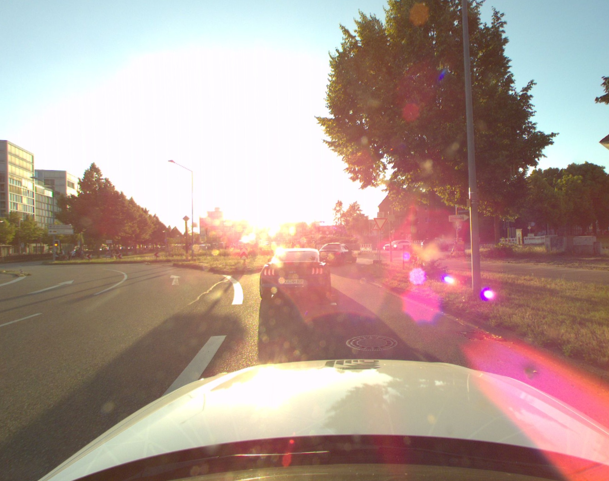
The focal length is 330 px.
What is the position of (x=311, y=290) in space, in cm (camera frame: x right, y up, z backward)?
(24, -123, -828)

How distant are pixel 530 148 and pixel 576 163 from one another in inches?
3225

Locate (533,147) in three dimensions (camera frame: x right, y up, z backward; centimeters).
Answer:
(703, 282, -920)

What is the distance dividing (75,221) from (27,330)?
53.8m

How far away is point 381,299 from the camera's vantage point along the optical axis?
8550 millimetres

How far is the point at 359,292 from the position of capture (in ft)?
32.3

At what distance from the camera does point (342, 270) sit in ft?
58.9

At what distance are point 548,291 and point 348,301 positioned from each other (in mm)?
5143

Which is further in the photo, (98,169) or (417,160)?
(98,169)

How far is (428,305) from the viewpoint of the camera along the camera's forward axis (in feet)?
24.5

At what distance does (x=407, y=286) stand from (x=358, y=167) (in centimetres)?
474

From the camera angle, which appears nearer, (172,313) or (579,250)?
(172,313)

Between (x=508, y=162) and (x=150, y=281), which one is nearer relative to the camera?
(x=508, y=162)

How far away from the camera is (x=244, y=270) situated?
18.2 meters

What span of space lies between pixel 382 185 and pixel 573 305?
36.4 feet

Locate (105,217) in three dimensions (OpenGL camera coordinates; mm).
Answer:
(-30592, 3670, -56450)

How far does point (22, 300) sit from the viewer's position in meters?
10.7

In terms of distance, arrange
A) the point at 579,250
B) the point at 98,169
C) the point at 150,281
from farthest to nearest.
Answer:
the point at 98,169 → the point at 579,250 → the point at 150,281

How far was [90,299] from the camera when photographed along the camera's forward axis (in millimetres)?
10520

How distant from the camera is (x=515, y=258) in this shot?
62.7 feet

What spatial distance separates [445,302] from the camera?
7019mm

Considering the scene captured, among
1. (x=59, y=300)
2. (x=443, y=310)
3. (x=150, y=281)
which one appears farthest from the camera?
(x=150, y=281)

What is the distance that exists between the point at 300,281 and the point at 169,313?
2.97 m
